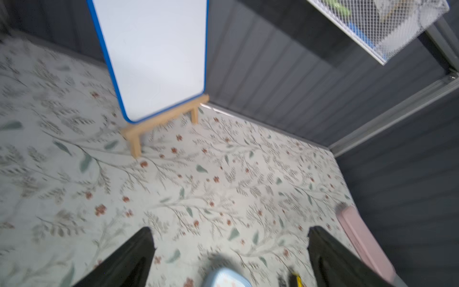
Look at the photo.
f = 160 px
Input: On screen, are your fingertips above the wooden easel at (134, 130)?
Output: No.
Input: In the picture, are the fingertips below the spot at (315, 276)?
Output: No.
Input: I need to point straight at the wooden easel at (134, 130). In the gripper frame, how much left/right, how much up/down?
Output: You'd move 17.6 cm left and 2.8 cm down.
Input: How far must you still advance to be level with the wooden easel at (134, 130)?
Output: 21.6 cm.
